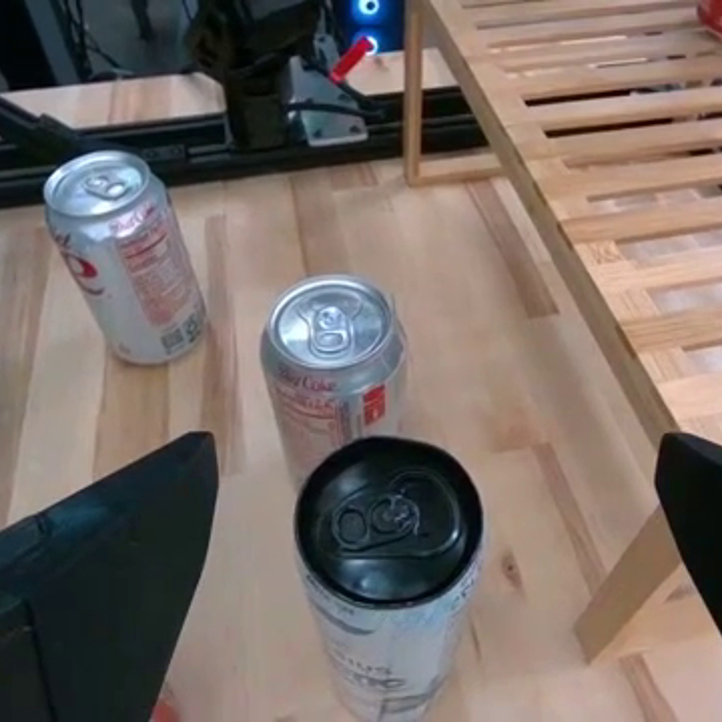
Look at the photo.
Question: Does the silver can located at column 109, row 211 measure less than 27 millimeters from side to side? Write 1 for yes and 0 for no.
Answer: 0

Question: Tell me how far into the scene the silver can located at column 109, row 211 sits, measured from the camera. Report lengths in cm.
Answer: 33.4 centimeters

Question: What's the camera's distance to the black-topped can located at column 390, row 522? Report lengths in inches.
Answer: 7.4 inches

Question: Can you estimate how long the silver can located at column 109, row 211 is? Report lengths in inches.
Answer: 5.0 inches

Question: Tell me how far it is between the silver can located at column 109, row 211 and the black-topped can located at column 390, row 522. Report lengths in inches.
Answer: 9.4 inches

